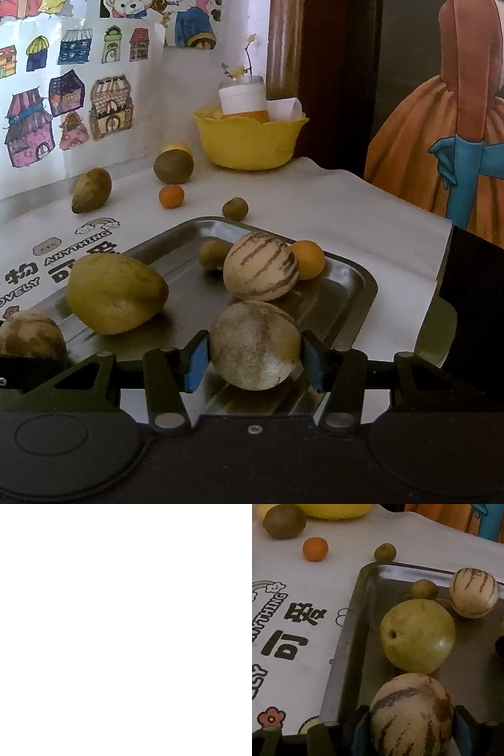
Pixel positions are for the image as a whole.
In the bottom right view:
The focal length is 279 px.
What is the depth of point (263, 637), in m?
0.205
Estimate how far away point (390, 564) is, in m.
0.324
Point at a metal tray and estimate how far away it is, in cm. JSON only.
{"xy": [349, 654], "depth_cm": 19.5}
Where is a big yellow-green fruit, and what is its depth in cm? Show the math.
Position in the image: (417, 636)
Endpoints: (395, 665), (438, 604)
Size in pixels = sqrt((438 - 395)**2 + (665 - 604)**2) = 75 px
True size ~ 5.2 cm
Distance = focal length * true size / size in pixels = 279 * 5.2 / 75 = 19.3 cm
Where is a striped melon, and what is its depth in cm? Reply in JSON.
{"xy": [411, 720], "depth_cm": 12.8}
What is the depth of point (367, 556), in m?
0.359
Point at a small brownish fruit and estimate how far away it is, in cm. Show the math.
Position in the image: (424, 589)
Endpoints: (410, 588), (438, 590)
Size in pixels = sqrt((438 - 410)**2 + (590 - 588)**2) = 28 px
True size ~ 2.8 cm
Distance = focal length * true size / size in pixels = 279 * 2.8 / 28 = 27.9 cm
